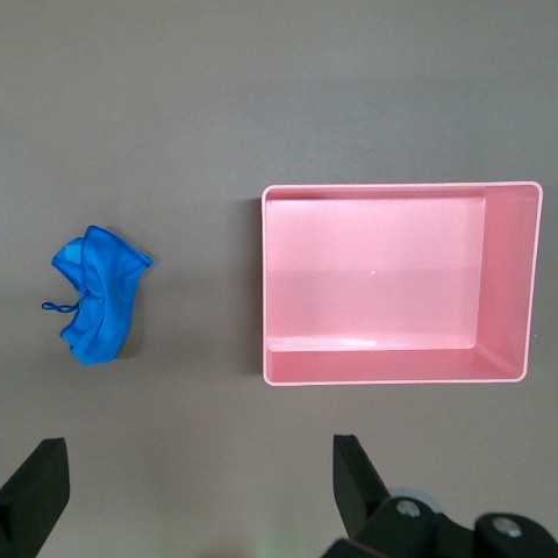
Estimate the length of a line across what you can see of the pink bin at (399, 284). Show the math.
Real size: about 33.0 cm
Edge pixels: (264, 285), (533, 282)
Apparent size = sqrt((533 - 264)^2 + (285 - 282)^2) = 269 px
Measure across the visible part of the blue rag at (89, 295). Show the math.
Real size: about 16.9 cm
Edge pixels: (71, 350), (111, 233)
Apparent size = sqrt((111 - 71)^2 + (350 - 233)^2) = 124 px
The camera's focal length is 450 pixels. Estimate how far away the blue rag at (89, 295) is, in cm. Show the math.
Depth = focal length * real size / apparent size = 450 * 16.9 / 124 = 61.3 cm
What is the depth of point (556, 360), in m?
0.641
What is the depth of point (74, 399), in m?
0.666
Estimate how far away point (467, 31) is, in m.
0.572
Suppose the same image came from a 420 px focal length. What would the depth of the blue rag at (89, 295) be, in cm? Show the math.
Depth = focal length * real size / apparent size = 420 * 16.9 / 124 = 57.2 cm
